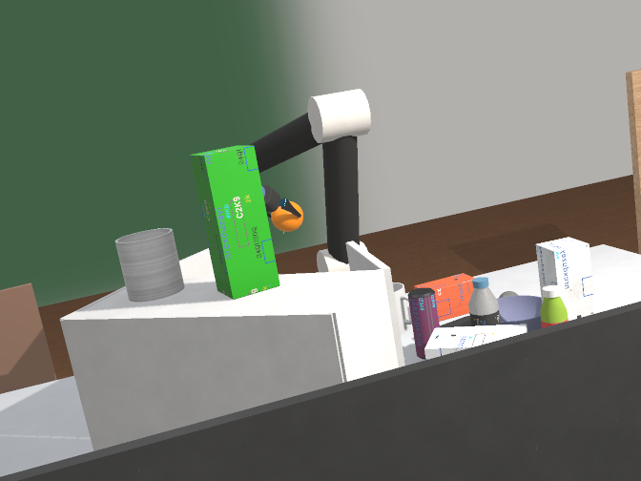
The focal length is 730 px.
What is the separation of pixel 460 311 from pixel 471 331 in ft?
0.984

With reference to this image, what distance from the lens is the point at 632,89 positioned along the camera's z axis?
244.7 cm

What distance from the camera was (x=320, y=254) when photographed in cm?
143.2

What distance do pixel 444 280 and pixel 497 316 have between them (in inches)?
12.30

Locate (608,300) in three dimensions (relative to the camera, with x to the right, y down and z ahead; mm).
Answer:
(627, 130, 1579)

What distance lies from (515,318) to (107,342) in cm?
86.3

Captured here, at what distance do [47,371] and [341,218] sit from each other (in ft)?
3.851

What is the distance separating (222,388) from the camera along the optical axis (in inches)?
38.14

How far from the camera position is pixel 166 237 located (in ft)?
3.533

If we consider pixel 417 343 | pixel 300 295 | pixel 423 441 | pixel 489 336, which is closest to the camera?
pixel 423 441

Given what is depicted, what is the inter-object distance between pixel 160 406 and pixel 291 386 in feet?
0.704

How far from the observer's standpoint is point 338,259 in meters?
1.410

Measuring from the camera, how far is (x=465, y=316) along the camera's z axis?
5.361 feet

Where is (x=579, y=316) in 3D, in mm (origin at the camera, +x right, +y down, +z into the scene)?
(476, 139, 1331)

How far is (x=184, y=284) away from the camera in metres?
1.134

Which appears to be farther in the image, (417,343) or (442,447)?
(417,343)

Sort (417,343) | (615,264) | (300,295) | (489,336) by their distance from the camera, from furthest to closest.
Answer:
(615,264), (417,343), (489,336), (300,295)

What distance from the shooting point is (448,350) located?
128.8 cm

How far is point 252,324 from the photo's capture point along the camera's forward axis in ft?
3.025

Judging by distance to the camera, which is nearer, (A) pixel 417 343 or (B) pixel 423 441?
(B) pixel 423 441

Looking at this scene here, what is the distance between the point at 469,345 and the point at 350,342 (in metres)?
0.441

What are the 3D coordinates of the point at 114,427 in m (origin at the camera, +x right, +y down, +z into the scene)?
(-0.297, 0.270, 1.068)

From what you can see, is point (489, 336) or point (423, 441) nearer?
point (423, 441)
